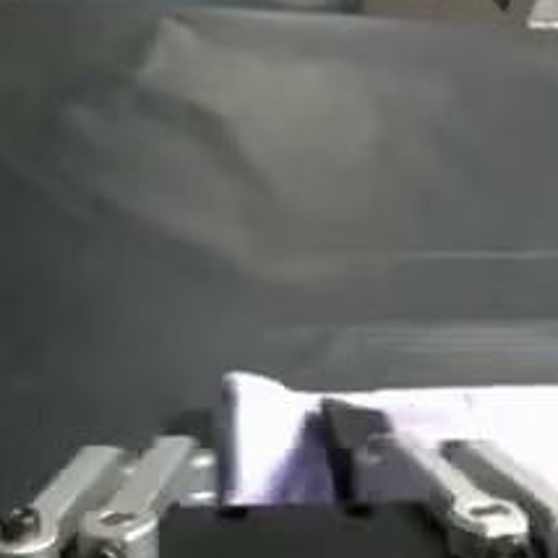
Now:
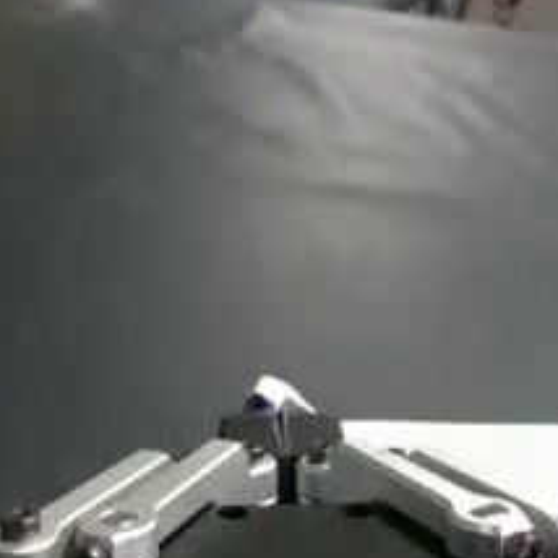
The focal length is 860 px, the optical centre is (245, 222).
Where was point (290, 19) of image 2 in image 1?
[197, 37]
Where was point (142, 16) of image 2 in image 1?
[10, 60]
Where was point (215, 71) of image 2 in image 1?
[105, 137]
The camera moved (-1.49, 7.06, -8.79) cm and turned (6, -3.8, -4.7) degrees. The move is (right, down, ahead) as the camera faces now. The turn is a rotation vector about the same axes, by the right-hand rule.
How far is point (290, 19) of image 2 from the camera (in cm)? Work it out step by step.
In image 1: (197, 37)
Lens distortion: small
Without the rotation = (197, 37) rotated by (-6, 3.8, 4.7) degrees = (266, 129)
Disparity in y = 129 - 19 = 110 px
Pixels from centre = 129 - 222 = -93 px
Depth = (focal length * move down - pixels from centre * move ahead) / disparity = (860 * 7.06 - (-93) * (-8.79)) / 110 = (6071.6 - 817.47) / 110 = 5254.13 / 110 = 47.8 cm
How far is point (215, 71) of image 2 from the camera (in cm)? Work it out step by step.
In image 1: (105, 137)
Lens distortion: small
Without the rotation = (105, 137) rotated by (-6, 3.8, 4.7) degrees = (167, 219)
Disparity in y = 219 - 71 = 148 px
Pixels from centre = 219 - 222 = -3 px
Depth = (focal length * move down - pixels from centre * move ahead) / disparity = (860 * 7.06 - (-3) * (-8.79)) / 148 = (6071.6 - 26.37) / 148 = 6045.23 / 148 = 40.8 cm
